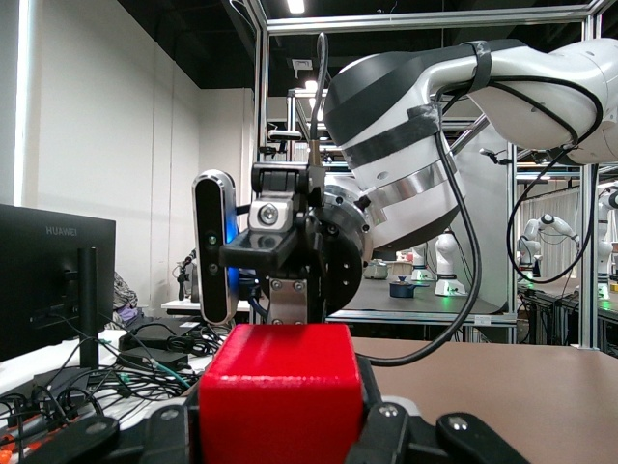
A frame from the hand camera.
- Estimate, in the real 3D scene, the distance from the spot at (x=75, y=100) to the block at (x=281, y=387). In cm, please. Digits only.
= 374
- which one is more distant the spot at (x=309, y=199) or the block at (x=281, y=387)
= spot at (x=309, y=199)
- What's the distance between the spot at (x=66, y=221) and the spot at (x=259, y=212) (cm)? Digits only.
= 96
- Tell me the distance from the viewpoint to the spot at (x=394, y=372). In cm, please. Digits only.
= 102
- Let me check the distance from the spot at (x=309, y=199) to the spot at (x=478, y=323). In cm, please. Digits only.
= 201
